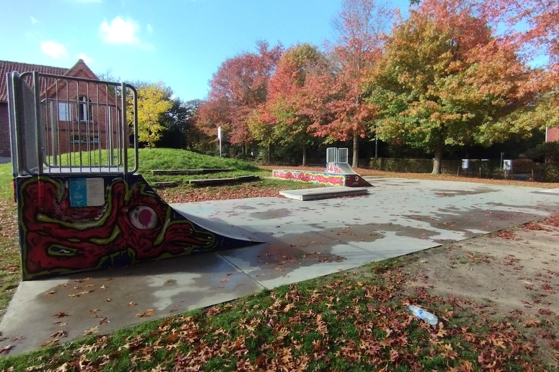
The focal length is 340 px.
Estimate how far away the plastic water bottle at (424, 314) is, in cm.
329.3
